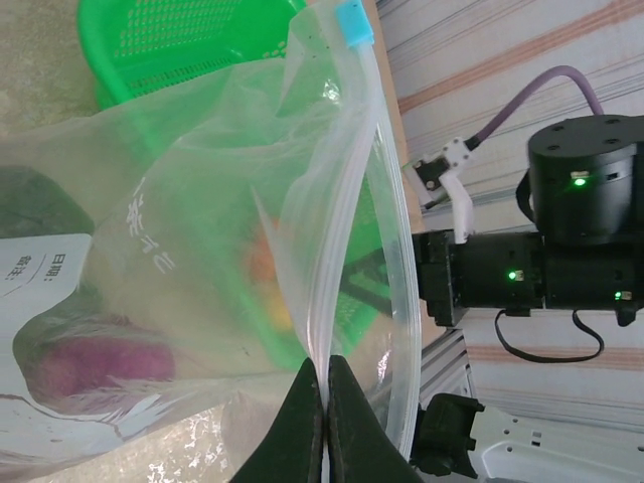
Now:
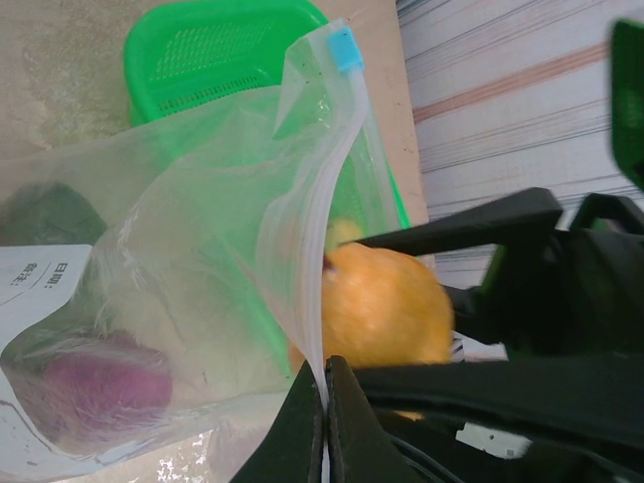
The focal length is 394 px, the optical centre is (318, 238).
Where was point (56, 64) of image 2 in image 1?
[18, 53]
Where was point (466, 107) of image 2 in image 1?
[451, 93]
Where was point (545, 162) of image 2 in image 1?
hidden
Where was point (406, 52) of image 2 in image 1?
[387, 43]
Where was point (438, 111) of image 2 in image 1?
[423, 99]
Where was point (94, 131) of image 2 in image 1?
[62, 121]
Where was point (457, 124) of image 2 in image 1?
[443, 111]
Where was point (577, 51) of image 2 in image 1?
[558, 29]
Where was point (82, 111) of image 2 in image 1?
[48, 100]
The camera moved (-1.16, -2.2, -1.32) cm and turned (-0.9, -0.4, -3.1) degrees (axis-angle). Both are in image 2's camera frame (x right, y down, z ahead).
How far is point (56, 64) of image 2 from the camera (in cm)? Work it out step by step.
Match in image 1: (18, 53)
Lens distortion: small
Without the rotation = (18, 53) rotated by (0.9, 0.4, 3.1) degrees = (31, 30)
Parallax in y = 30 − 64 = -34 px
Pixels from centre = 30 − 238 = -208 px
Depth = (focal length × move down − pixels from centre × move ahead) / parallax = (394 × (-2.2) − (-208) × (-1.32)) / (-34) = (-866.8 − 274.56) / (-34) = -1141.36 / (-34) = 33.6 cm
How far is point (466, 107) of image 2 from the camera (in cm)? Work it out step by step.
Match in image 1: (451, 93)
Lens distortion: small
Without the rotation = (451, 93) rotated by (0.9, 0.4, 3.1) degrees = (463, 93)
Parallax in y = 93 − 107 = -14 px
Pixels from centre = 93 − 238 = -145 px
Depth = (focal length × move down − pixels from centre × move ahead) / parallax = (394 × (-2.2) − (-145) × (-1.32)) / (-14) = (-866.8 − 191.4) / (-14) = -1058.2 / (-14) = 75.6 cm
